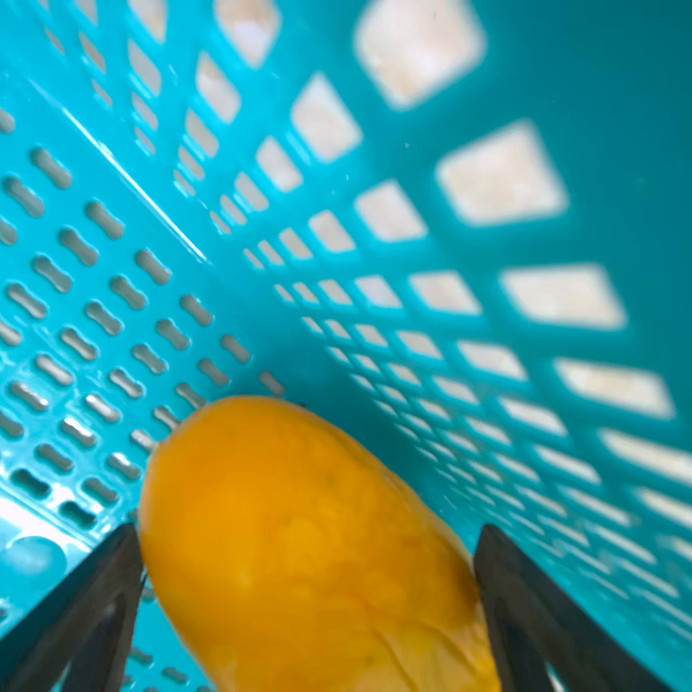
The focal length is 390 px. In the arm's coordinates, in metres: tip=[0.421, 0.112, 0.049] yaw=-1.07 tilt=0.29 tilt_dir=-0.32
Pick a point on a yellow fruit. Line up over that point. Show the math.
Yellow fruit: pixel (313, 582)
Spot straight below the gripper: (317, 552)
Gap right in the picture ≈ -0.005 m
Gap up in the picture ≈ 0.010 m (as if seen from straight overhead; perspective puts the point's pixel below the landing spot)
Picture right, in the arm's axes = (cos(yaw), sin(yaw)) = (cos(-1.07), sin(-1.07)) = (0.480, -0.877)
Picture up, in the arm's axes = (-sin(yaw), cos(yaw)) = (0.877, 0.480)
Move = gap right · picture right + gap up · picture up = -0.005 · (0.480, -0.877) + 0.010 · (0.877, 0.480) = (0.006, 0.009) m
Goal = tip + move = (0.421, 0.112) + (0.006, 0.009) = (0.427, 0.121) m
Length of the move = √(0.006² + 0.009²) = 0.011 m
Already lined up (within 0.02 m)? 0.011 < 0.02, so yes
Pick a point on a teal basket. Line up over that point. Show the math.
Teal basket: pixel (191, 251)
Spot straight below the gripper: (317, 552)
Gap right in the picture ≈ -0.028 m
Gap up in the picture ≈ 0.065 m
Picture right, in the arm's axes = (cos(yaw), sin(yaw)) = (cos(-1.07), sin(-1.07)) = (0.480, -0.877)
Picture up, in the arm's axes = (-sin(yaw), cos(yaw)) = (0.877, 0.480)
Move = gap right · picture right + gap up · picture up = -0.028 · (0.480, -0.877) + 0.065 · (0.877, 0.480) = (0.044, 0.056) m
Goal = tip + move = (0.421, 0.112) + (0.044, 0.056) = (0.465, 0.168) m
Length of the move = √(0.044² + 0.056²) = 0.071 m
Already lined up (within 0.02 m)? 0.071 ≥ 0.02, so no
